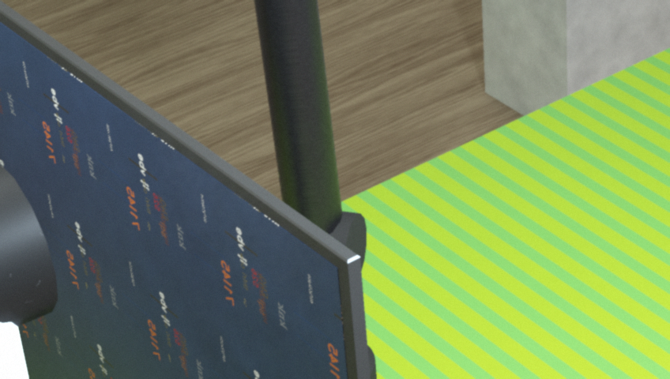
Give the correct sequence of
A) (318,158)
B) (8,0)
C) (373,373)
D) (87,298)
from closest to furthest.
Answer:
(87,298)
(318,158)
(373,373)
(8,0)

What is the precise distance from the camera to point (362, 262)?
1.59 meters

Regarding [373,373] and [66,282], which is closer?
[66,282]

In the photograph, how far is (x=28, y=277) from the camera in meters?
0.99

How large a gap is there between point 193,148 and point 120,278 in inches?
7.37

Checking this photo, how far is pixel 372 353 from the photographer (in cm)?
165.2

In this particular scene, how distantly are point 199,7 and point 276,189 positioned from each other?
0.66 meters

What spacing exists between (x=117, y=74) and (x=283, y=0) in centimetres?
218.4

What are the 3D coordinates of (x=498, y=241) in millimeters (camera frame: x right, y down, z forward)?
(152, 48, 1827)

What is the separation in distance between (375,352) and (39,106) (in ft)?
1.81

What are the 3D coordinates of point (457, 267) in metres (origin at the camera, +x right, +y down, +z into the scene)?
(0.112, 0.071, 1.798)

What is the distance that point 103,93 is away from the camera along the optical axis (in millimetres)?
1147

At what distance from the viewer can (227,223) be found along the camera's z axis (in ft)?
3.54

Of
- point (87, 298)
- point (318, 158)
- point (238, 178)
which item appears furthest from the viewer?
point (318, 158)

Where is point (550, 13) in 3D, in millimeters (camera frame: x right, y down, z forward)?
(347, -283, 3163)

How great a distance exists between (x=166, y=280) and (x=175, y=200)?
0.07 m

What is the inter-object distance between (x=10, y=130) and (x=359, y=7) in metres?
2.44

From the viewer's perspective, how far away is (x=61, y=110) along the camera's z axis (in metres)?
1.21

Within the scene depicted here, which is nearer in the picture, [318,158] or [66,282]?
[66,282]

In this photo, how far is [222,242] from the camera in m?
1.09

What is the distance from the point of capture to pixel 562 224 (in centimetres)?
184.1

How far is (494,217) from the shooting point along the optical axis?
1.86 meters

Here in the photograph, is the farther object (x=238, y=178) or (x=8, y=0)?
(x=8, y=0)
